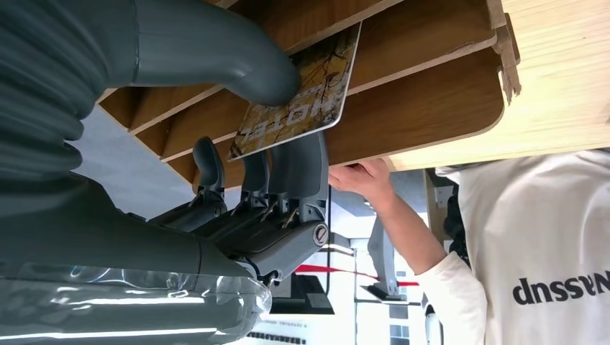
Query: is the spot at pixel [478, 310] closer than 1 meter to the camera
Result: Yes.
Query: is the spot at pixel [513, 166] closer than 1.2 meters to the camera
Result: Yes.
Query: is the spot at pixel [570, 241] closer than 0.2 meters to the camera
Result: No.
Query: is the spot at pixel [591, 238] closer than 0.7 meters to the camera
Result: Yes.
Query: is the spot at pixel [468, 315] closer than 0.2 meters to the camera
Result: No.
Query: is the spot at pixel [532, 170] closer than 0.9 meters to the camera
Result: Yes.
